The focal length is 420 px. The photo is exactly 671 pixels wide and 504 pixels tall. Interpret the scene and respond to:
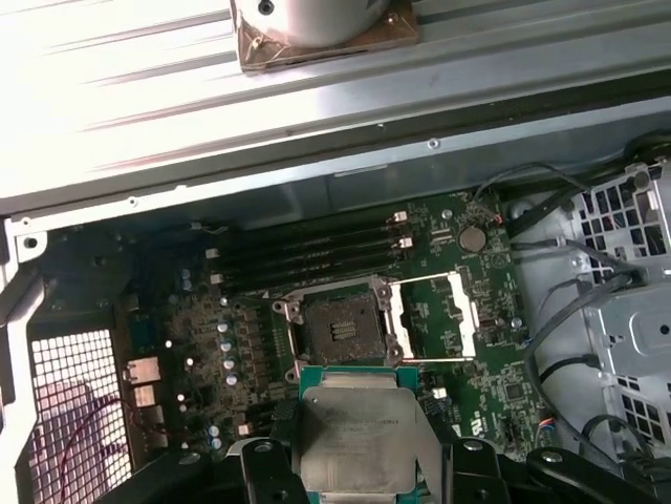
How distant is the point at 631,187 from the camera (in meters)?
0.272

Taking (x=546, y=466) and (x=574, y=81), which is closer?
(x=546, y=466)

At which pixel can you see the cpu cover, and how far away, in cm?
(446, 312), 32.7 cm

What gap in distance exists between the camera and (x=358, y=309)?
32.5 centimetres

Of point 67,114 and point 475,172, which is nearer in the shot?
point 475,172

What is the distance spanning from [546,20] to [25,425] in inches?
18.58

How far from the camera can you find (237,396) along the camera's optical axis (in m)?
0.325

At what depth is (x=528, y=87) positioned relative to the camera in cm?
35.6

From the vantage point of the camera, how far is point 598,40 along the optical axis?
1.169ft

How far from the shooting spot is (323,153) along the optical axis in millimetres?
186

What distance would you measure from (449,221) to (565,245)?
10.0cm

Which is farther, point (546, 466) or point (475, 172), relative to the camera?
point (475, 172)

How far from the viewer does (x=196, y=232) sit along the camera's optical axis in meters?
0.310

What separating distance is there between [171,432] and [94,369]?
0.264ft

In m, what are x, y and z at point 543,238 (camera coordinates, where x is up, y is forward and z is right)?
(0.015, 0.347, 0.177)

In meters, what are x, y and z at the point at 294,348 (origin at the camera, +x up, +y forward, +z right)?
(-0.070, 0.321, -0.030)

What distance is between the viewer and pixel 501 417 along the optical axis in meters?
0.320

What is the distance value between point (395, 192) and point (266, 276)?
0.120 metres
